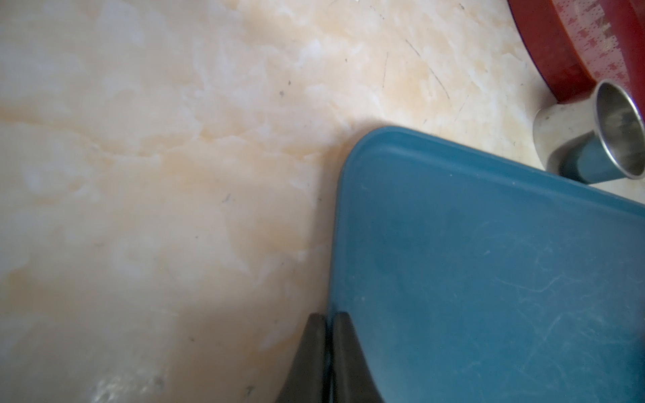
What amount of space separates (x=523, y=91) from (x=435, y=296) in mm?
183

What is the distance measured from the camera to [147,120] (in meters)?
0.090

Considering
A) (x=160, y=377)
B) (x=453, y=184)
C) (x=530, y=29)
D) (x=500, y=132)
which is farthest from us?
(x=530, y=29)

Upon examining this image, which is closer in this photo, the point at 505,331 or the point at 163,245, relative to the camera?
the point at 163,245

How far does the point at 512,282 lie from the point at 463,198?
54mm

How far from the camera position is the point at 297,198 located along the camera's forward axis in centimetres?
10.5

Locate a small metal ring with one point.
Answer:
[611,132]

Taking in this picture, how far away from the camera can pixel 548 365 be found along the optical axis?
128 millimetres

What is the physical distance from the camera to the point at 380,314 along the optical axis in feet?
0.345

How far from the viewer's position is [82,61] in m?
0.086

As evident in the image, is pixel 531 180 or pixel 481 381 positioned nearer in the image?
pixel 481 381

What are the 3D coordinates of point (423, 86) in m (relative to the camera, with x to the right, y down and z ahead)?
(0.063, -0.068, 0.147)

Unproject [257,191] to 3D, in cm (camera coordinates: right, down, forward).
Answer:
(-3.0, -0.3, 9.9)

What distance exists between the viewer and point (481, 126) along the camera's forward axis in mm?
161

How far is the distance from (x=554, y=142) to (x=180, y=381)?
0.263m

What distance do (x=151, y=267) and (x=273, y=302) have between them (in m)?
0.047

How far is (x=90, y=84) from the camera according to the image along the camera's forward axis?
0.086 meters

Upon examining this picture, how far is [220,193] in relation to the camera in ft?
0.310
